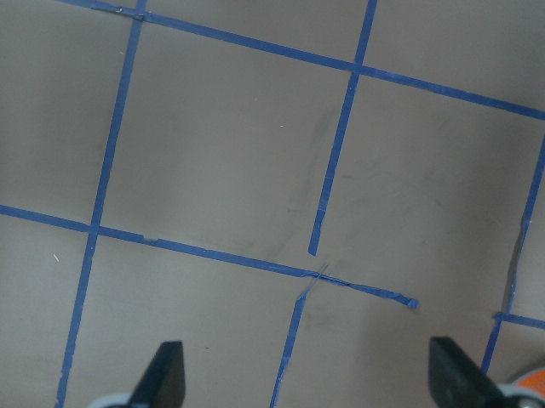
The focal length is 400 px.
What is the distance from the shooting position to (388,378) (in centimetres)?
46.9

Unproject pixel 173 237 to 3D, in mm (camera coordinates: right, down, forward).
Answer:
(-112, 36, 444)

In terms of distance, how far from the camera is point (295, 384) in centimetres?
46.5

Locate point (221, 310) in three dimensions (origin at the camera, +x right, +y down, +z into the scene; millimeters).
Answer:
(-59, 121, 454)

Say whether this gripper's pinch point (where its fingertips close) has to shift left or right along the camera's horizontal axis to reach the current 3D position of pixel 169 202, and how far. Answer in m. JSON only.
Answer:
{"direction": "left", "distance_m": 0.128}

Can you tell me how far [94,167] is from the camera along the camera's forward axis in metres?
0.43

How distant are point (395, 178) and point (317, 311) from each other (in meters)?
0.18

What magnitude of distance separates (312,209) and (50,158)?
292 millimetres

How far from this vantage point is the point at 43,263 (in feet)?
1.44

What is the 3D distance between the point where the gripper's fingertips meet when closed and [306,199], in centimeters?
29.4

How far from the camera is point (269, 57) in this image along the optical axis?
43.0 centimetres

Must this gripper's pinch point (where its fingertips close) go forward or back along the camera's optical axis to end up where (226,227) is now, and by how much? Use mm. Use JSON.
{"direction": "forward", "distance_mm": 285}

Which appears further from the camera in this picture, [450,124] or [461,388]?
[450,124]

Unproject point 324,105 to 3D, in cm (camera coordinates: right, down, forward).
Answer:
(5.7, -11.0, 43.7)

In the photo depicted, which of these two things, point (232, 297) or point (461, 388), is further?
point (232, 297)

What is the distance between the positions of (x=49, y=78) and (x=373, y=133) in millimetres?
356

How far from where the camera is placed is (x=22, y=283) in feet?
1.45

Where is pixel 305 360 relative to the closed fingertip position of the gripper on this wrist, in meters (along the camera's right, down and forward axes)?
(0.025, 0.125, 0.303)

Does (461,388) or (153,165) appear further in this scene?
(153,165)

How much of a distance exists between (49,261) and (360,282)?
0.35m

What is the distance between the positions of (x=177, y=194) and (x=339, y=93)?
21.1 centimetres

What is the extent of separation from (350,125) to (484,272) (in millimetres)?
234

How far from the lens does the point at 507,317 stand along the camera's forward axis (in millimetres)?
468

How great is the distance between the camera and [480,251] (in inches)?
18.11

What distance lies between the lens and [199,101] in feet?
1.42
